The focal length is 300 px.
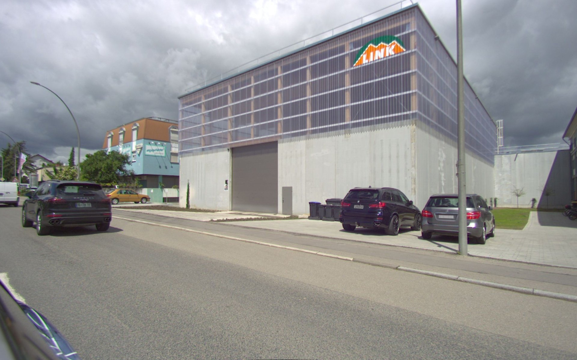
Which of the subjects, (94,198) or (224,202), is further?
(224,202)

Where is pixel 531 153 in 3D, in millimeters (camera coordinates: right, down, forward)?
(36062, -3571, 43719)

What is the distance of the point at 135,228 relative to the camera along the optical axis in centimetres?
1100

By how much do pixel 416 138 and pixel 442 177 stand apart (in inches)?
247

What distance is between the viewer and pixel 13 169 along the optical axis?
232 ft

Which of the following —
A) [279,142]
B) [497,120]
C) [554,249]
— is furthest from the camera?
[497,120]

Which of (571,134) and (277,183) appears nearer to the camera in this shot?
(277,183)

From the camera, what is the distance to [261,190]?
2640 cm

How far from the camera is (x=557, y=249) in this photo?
7825 millimetres

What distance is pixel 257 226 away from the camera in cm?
1168

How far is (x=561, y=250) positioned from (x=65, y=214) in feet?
43.5

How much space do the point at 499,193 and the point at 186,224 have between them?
50130 mm

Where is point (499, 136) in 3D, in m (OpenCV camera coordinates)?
(35.44, -6.75, 49.26)

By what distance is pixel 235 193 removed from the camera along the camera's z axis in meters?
28.7

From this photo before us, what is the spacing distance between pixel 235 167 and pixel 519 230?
21.9 m

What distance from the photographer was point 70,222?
8.37 meters

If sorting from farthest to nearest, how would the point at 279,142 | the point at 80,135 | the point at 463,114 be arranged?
the point at 80,135 → the point at 279,142 → the point at 463,114

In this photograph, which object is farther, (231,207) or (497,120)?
(497,120)

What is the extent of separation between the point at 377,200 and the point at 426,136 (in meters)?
11.3

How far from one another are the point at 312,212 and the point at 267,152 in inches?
369

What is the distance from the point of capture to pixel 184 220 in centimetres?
1401

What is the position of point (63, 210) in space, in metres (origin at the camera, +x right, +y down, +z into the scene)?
(-6.09, 0.85, 8.28)

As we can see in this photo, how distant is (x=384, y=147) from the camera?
62.1 feet
